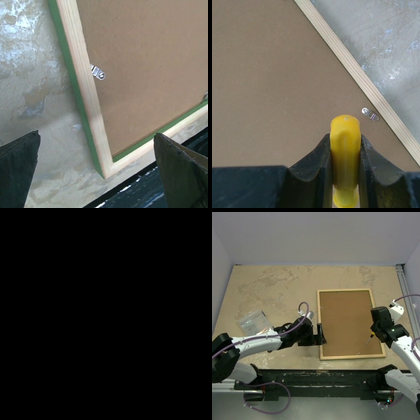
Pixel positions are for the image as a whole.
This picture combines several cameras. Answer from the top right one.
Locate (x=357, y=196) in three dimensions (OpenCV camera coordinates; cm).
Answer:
(2.6, 5.8, 12.1)

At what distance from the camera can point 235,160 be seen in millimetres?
290

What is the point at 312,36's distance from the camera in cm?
26.1

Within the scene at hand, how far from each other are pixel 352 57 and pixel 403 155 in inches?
5.52

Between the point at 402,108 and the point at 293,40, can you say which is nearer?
the point at 402,108

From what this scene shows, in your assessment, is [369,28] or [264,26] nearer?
[369,28]

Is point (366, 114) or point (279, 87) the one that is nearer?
point (366, 114)

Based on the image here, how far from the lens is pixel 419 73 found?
0.23m

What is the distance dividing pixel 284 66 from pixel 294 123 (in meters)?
0.08

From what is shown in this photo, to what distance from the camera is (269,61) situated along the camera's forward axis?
0.28 m

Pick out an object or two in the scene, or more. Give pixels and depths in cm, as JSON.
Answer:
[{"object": "metal turn clip", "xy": [370, 114], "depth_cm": 24.0}, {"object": "yellow-handled screwdriver", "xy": [345, 148], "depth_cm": 10.3}]

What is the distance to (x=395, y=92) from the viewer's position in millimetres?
237

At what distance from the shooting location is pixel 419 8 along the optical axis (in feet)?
0.75

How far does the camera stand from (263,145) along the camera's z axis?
0.909 feet

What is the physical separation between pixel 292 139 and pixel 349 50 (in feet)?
0.45

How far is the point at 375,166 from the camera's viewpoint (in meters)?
0.08

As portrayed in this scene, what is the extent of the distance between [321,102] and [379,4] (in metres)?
0.15

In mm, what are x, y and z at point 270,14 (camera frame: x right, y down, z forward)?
(-60, -121, 280)
